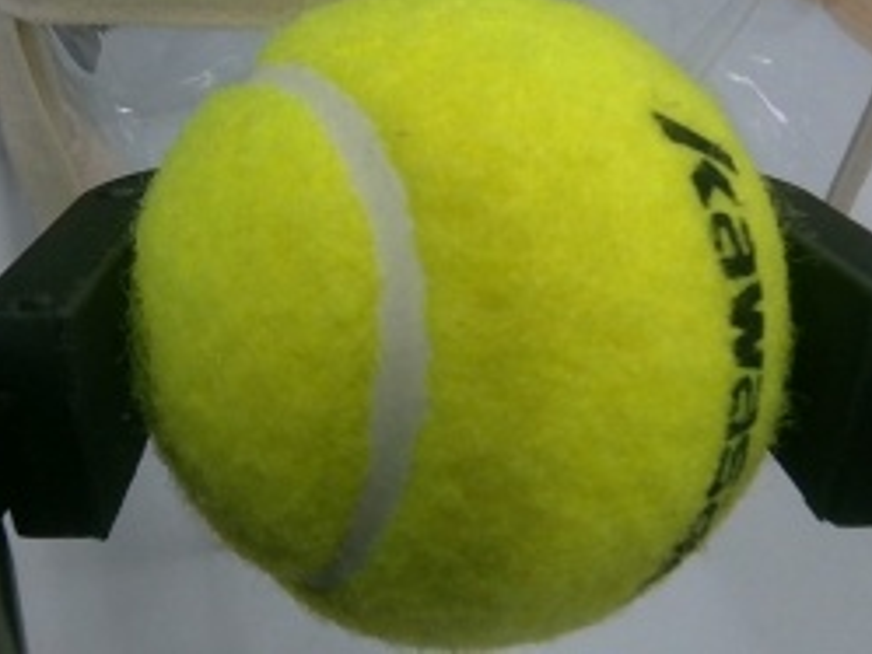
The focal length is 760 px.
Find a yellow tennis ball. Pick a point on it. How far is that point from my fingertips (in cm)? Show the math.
Where the fingertips would meet: pixel (440, 278), depth ~ 11.2 cm
Yellow tennis ball: pixel (464, 316), depth ~ 4.8 cm
Forward = object depth - fingertip depth = 4.8 - 11.2 = -6.4 cm
Right of the fingertips ~ -0.4 cm
Down from the fingertips ~ -0.1 cm
Distance = sqrt(forward**2 + right**2 + down**2) = sqrt((-6.4)**2 + (-0.4)**2 + (-0.1)**2) = 6.4 cm
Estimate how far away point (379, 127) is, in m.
0.052
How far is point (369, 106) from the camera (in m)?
0.053
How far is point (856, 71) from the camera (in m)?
0.363
